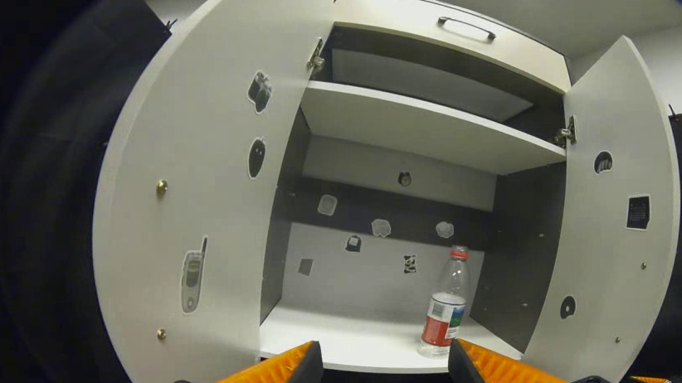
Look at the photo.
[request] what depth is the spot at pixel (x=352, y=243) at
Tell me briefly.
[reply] Depth: 59.3 centimeters.
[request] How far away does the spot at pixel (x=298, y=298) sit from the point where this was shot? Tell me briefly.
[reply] It's about 58.0 centimeters away.
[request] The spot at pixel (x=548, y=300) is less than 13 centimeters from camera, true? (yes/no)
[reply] No.
